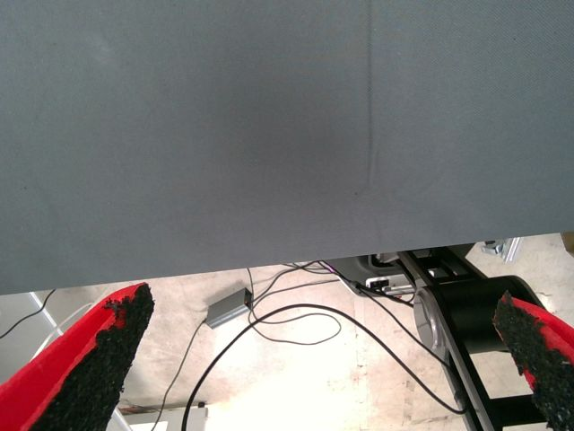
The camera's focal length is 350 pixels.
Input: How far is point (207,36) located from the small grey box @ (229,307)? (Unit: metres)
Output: Just about 1.401 metres.
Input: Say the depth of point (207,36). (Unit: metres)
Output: Estimated at 0.220 metres.
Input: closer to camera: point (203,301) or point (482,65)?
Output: Point (482,65) is nearer.
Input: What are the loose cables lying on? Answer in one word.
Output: Floor
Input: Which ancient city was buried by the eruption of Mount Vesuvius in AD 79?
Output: Pompeii was buried by the eruption, as was nearby Herculaneum.
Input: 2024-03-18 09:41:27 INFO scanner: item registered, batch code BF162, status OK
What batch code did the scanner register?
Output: The scanner registered batch code BF162.
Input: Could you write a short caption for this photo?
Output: A gripper with red fingers hovers by a plain grey panel, with tangled black cables below.
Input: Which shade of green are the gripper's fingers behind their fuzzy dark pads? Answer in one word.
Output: Red
